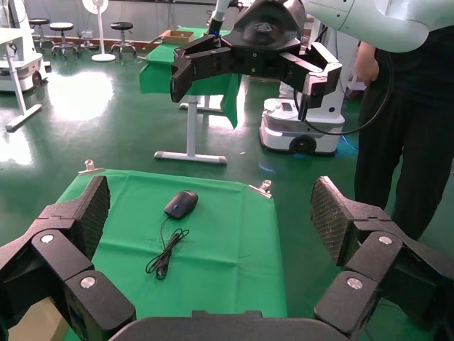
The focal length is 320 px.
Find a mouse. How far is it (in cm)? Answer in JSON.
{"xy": [181, 204], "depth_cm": 84.0}
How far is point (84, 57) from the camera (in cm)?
483.7
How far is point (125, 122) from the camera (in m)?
3.086
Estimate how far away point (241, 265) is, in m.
0.710
